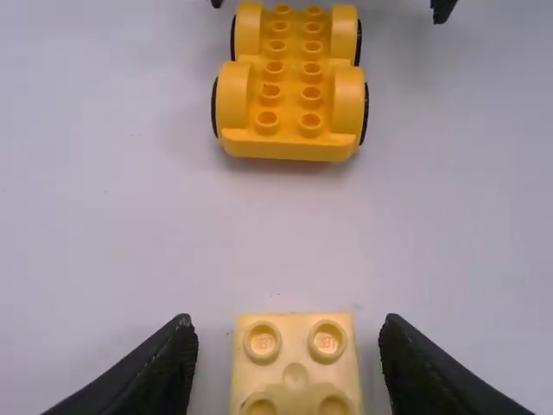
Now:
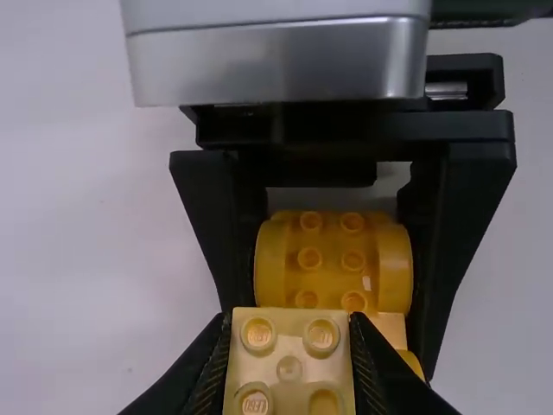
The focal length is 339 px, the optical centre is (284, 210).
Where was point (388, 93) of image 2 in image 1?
out of view
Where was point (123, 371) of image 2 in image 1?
[128, 137]
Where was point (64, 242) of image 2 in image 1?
[62, 61]
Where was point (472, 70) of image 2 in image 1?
moved
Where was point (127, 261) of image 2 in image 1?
[126, 72]
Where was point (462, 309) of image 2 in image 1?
[412, 96]
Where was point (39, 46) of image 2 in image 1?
out of view
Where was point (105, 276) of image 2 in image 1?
[106, 81]
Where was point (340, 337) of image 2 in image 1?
moved
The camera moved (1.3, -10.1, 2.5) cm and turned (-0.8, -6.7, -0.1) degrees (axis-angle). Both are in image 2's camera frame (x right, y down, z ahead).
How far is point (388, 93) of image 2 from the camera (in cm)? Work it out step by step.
Same point in image 1: out of view, so can't triangulate
Depth by eye ≈ 4.8 cm
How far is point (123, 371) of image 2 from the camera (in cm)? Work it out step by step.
Same point in image 1: (128, 137)
Lens distortion: small
Without the rotation = (128, 137) rotated by (0.8, 6.7, 0.1) degrees = (174, 135)
Parallax in y = 135 - 371 = -236 px
Pixels from centre = 135 - 210 = -75 px
Depth = (focal length · move down - pixels from centre · move ahead) / parallax = (339 · (-10.1) - (-75) · 2.5) / (-236) = (-3423.9 - (-187.5)) / (-236) = -3236.4 / (-236) = 13.7 cm
